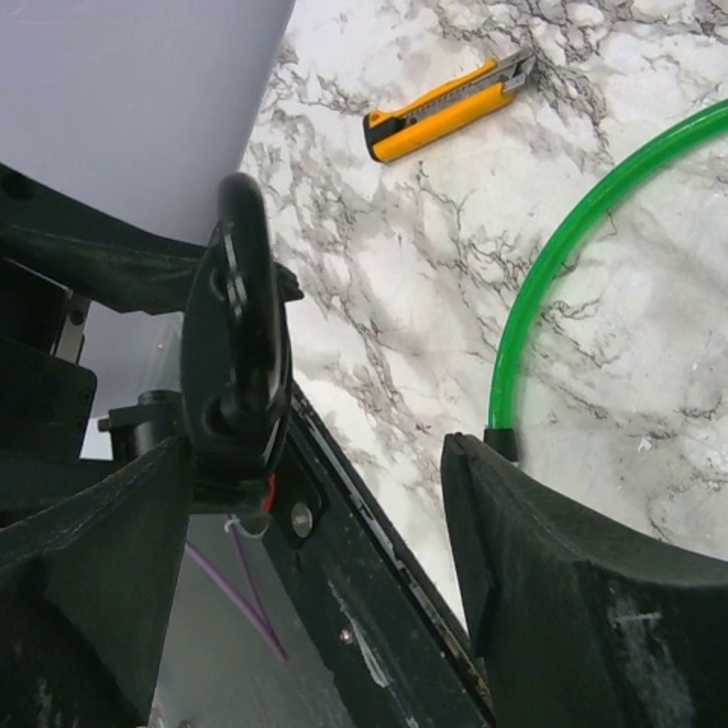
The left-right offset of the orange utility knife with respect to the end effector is 8 cm right.
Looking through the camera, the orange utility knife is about 37 cm away.
